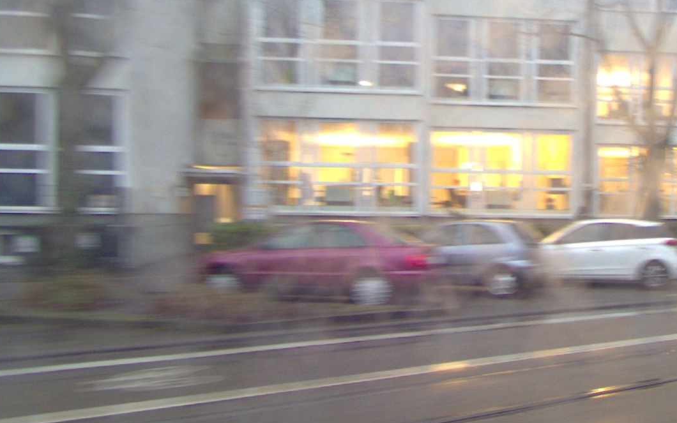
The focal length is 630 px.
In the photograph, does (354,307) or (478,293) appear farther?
(478,293)

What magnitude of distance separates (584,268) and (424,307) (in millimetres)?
5541

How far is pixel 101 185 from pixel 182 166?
4431 mm

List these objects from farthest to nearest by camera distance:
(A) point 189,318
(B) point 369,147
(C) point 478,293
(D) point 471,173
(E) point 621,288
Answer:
1. (D) point 471,173
2. (B) point 369,147
3. (E) point 621,288
4. (C) point 478,293
5. (A) point 189,318

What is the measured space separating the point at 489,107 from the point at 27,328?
1617cm

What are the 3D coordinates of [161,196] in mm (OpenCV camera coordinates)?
(-4775, -411, 18553)

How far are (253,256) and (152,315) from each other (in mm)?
2407

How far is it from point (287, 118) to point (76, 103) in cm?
757

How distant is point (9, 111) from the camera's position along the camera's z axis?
2143cm

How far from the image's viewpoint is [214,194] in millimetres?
21143

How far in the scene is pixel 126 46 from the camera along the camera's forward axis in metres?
16.5

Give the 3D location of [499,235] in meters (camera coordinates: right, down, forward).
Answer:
(3.01, 0.43, 11.44)

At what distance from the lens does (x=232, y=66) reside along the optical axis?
28.1m

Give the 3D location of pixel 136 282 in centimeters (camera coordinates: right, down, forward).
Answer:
(-373, 130, 1271)

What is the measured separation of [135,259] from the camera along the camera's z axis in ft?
55.4

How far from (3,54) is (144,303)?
10273 mm

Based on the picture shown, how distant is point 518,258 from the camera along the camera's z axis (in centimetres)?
1111

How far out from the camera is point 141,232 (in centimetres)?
1717

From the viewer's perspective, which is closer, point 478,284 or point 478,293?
point 478,293

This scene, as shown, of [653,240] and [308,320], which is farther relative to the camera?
[653,240]

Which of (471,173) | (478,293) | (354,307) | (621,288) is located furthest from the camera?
(471,173)

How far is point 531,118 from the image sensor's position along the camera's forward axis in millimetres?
21024

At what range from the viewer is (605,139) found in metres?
24.6
